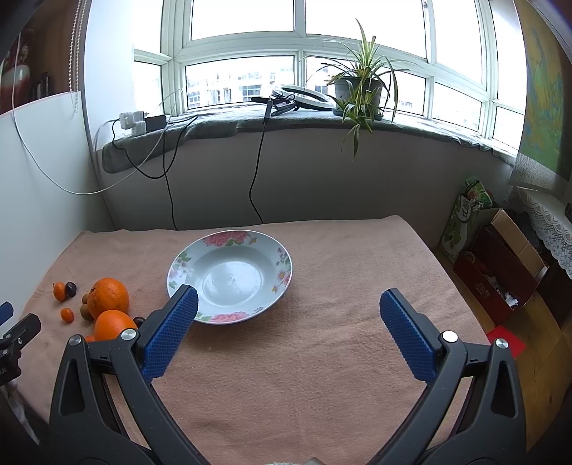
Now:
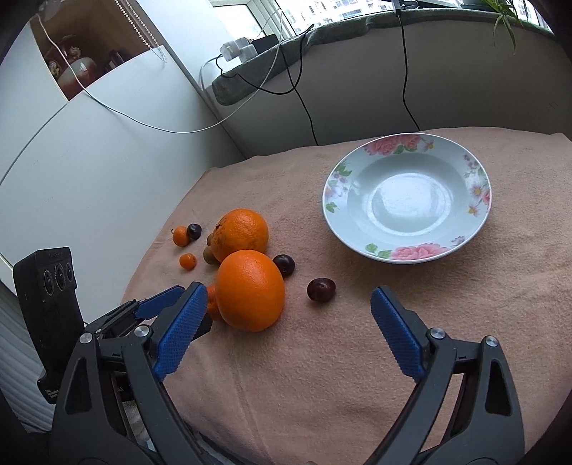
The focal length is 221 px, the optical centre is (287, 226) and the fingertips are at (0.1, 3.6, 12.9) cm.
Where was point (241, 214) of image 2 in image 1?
[110, 282]
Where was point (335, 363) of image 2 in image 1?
[183, 392]
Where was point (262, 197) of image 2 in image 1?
[124, 270]
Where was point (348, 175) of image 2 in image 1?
[188, 261]
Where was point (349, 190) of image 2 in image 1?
[187, 273]
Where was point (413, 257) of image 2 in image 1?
[224, 320]
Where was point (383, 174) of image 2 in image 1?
[215, 261]
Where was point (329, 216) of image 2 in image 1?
[171, 291]
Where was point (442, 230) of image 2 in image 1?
[250, 303]
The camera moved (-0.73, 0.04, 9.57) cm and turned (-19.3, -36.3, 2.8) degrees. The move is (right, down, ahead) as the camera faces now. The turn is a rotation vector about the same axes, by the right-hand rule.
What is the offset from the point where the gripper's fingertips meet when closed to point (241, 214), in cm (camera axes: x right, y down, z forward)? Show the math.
In image 1: (110, 282)
Lens distortion: too large to triangulate
Depth ≈ 24.5 cm
Right of the camera = (x − centre x) × depth / focal length = (241 − 287) × 24.5 / 221 = -5.1 cm
Down from the camera = (y − centre y) × depth / focal length = (214 − 226) × 24.5 / 221 = -1.3 cm
Offset = (right, down, depth) − fingertips = (-5.1, -1.3, 24.5) − (0.1, 3.6, 12.9) = (-5.2, -4.9, 11.6) cm
Would closing now pinch that exact spot? no
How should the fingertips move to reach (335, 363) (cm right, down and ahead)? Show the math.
In image 1: (183, 392)
Lens distortion: too large to triangulate
Depth ≈ 14.3 cm
Right of the camera ≈ 3.7 cm
Down from the camera ≈ 10.6 cm
Offset = (right, down, depth) − fingertips = (3.7, 10.6, 14.3) − (0.1, 3.6, 12.9) = (3.6, 7.0, 1.4) cm
Would closing now pinch that exact spot? no
